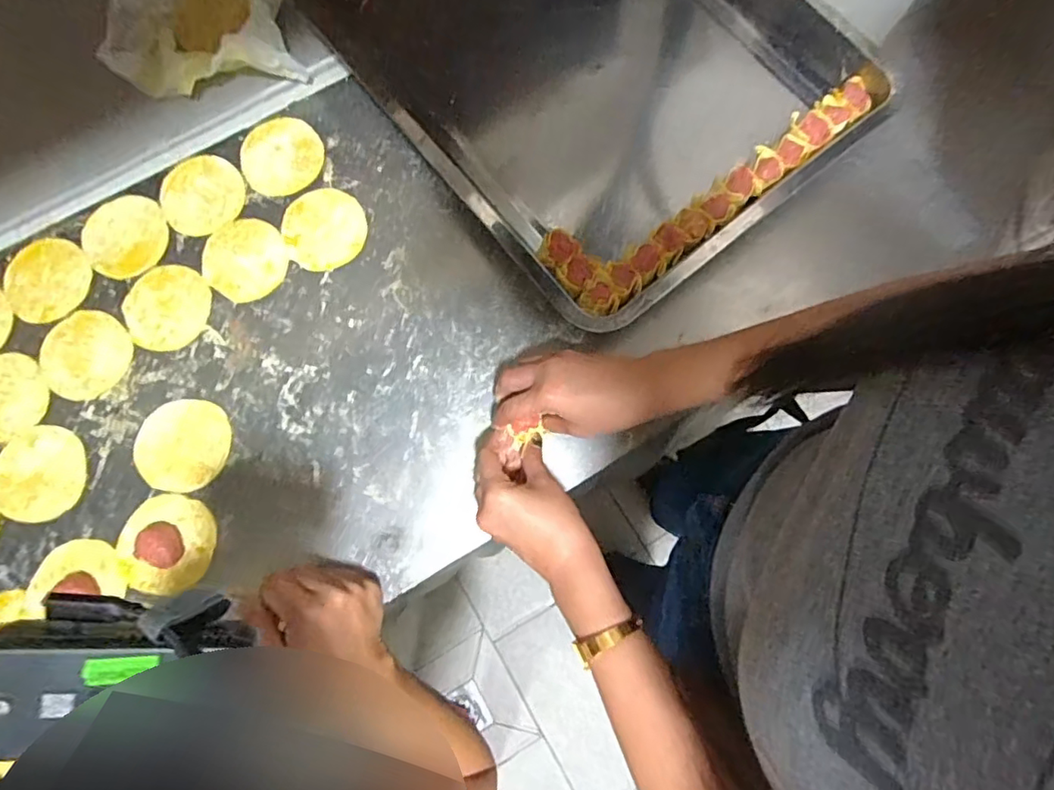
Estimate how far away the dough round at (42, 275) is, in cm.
54.7
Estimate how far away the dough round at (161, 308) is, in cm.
54.1
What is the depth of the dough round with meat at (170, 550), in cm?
48.5
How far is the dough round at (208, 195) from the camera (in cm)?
56.5
